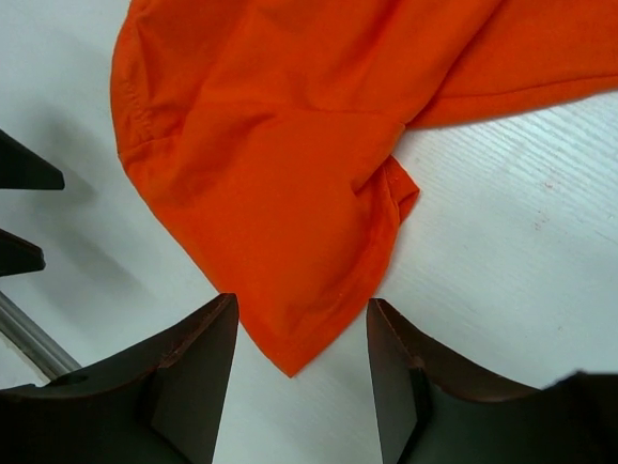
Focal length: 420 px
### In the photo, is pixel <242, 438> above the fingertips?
no

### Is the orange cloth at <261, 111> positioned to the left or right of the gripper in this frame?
left

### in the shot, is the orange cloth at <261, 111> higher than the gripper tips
yes

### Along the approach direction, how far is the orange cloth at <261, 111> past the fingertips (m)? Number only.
0.165

